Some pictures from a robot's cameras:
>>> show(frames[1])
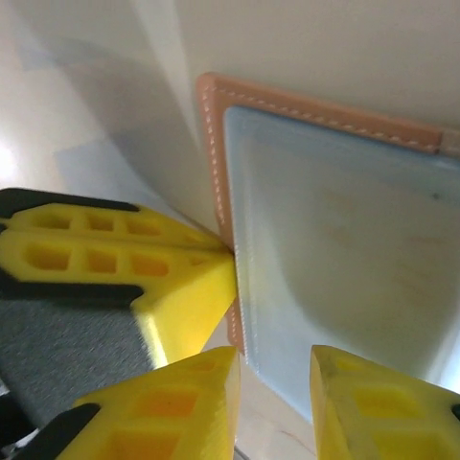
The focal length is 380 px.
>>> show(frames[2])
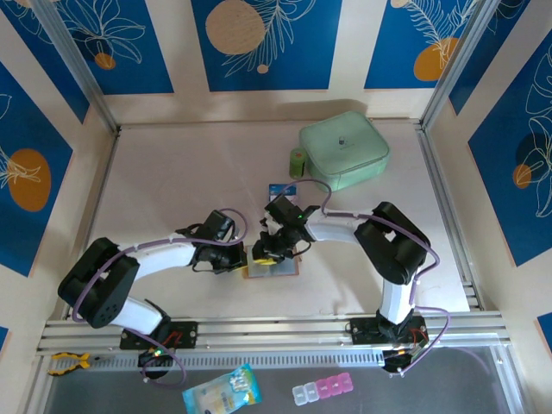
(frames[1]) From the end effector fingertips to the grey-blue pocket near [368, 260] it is 0.04 m.
